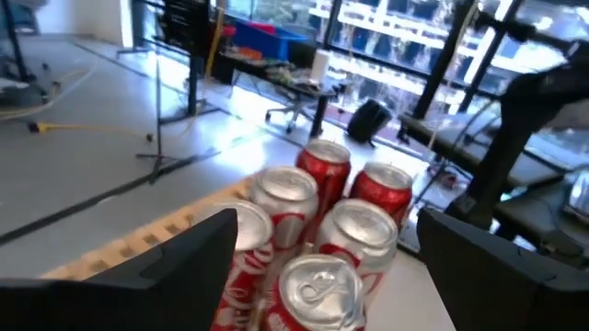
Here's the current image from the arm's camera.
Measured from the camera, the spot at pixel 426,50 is 2.988m away.
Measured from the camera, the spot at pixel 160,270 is 0.061m away.
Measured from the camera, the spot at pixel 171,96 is 3.294m away.
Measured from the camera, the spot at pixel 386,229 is 0.235m away.
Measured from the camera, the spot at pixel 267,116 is 3.383m away.
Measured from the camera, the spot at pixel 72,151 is 2.104m away.
